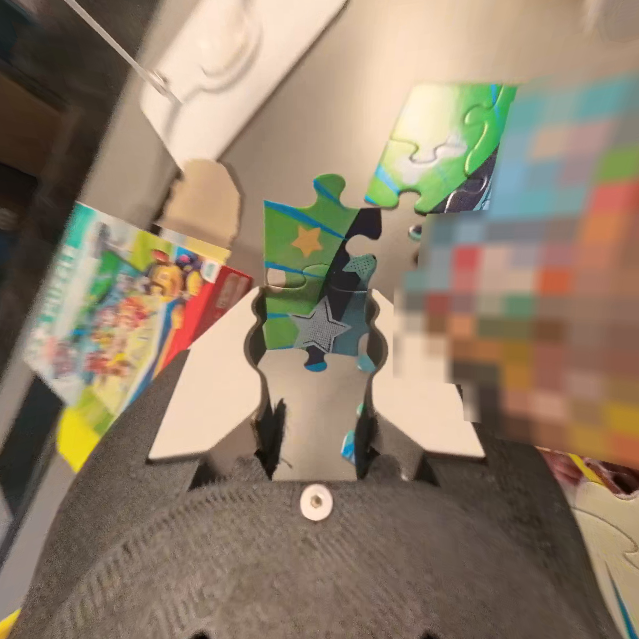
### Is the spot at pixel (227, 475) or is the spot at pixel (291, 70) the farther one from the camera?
spot at pixel (291, 70)

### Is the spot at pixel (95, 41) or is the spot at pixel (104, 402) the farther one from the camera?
spot at pixel (95, 41)

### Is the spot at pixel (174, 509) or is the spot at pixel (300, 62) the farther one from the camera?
spot at pixel (300, 62)

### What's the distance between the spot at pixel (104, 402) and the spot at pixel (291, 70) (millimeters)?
338

